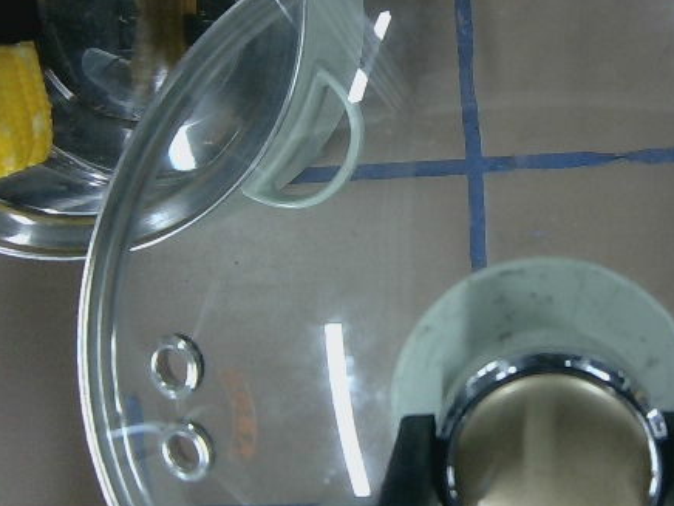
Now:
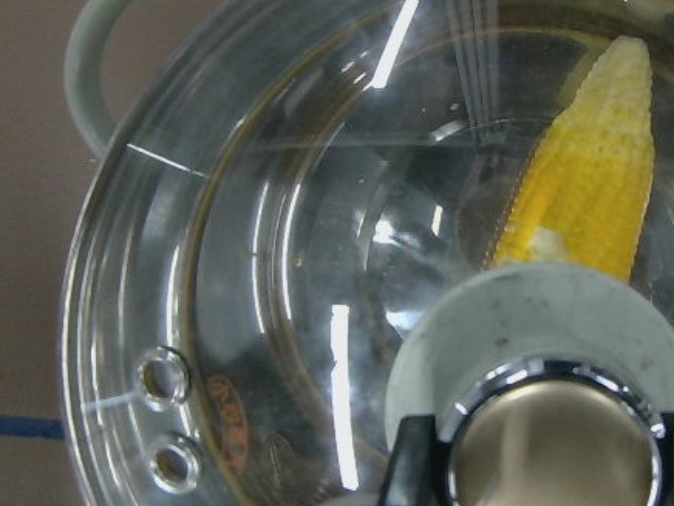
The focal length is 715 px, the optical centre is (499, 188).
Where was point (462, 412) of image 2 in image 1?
moved
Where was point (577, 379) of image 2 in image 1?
moved
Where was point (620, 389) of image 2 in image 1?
moved
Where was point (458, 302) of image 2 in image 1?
moved
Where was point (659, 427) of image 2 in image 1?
moved
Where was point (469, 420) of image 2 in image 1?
moved
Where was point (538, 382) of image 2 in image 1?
moved
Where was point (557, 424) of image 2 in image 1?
moved
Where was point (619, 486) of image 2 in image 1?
moved
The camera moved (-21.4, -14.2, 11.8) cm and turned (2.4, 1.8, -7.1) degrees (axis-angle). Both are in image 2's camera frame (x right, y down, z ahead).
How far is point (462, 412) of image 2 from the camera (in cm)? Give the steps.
Same point in image 1: it moved, so can't triangulate
Depth by eye ≈ 14.1 cm
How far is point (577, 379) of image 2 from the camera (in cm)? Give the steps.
Same point in image 1: it moved, so can't triangulate
Depth by eye ≈ 13.9 cm
